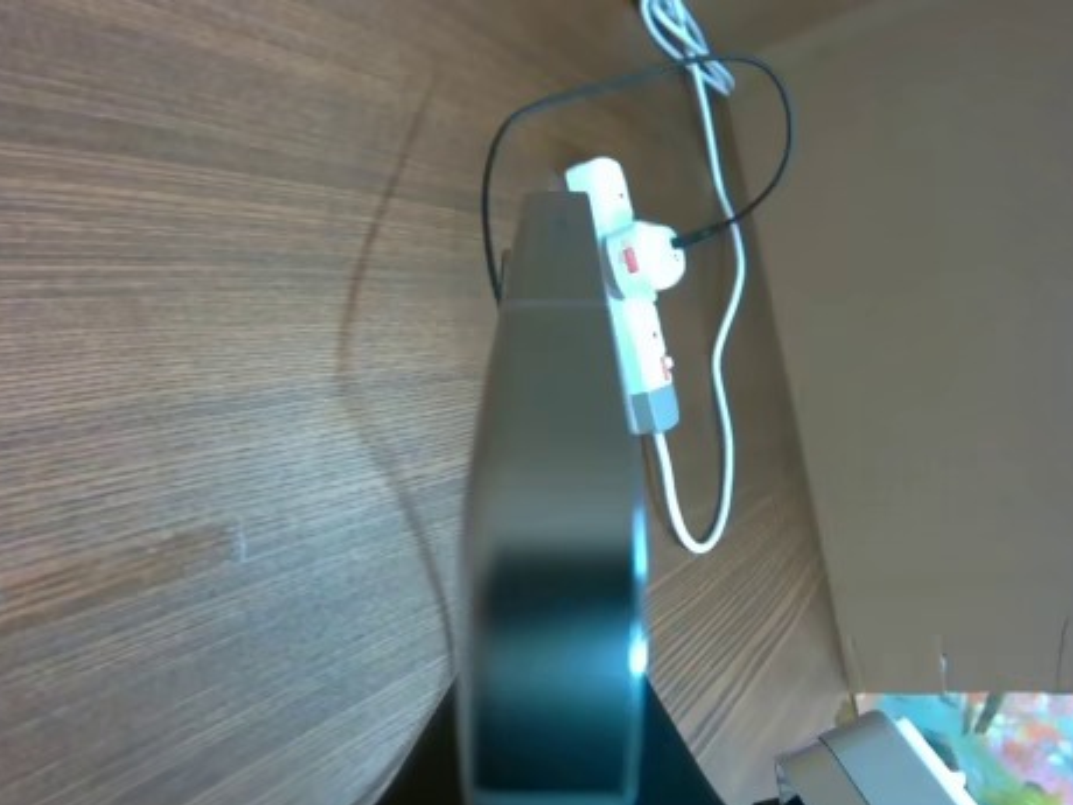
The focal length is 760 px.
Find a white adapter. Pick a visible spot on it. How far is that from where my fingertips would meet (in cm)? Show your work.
Where the fingertips would meet: at (542, 689), depth: about 9.5 cm
White adapter: at (644, 264), depth: about 51.8 cm
Forward = object depth - fingertip depth = 51.8 - 9.5 = 42.3 cm
Right of the fingertips: about 6.6 cm
Down from the fingertips: about -14.1 cm
Total distance = sqrt(forward^2 + right^2 + down^2) = sqrt(42.3^2 + 6.6^2 + (-14.1)^2) = 45.1 cm
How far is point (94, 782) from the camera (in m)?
0.237
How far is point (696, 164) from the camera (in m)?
0.781
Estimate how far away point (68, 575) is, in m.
0.241
